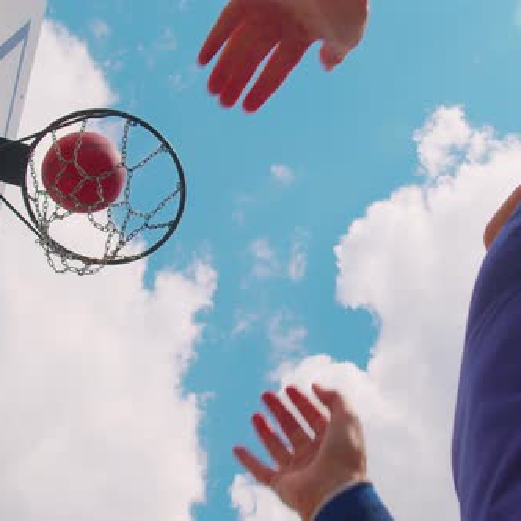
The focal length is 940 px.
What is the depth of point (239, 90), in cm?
162.2
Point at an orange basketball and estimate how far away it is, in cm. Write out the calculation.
Location: (83, 173)
Endpoints: (47, 153), (120, 193)
Span in the image = sqrt((120 - 47)^2 + (193 - 153)^2) = 83 px
Actual span ≈ 24.0 cm
Distance from the camera = focal length * actual span / span in the image = 940 * 24.0 / 83 = 271.8 cm
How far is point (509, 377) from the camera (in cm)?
131.1
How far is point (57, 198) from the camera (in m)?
2.727
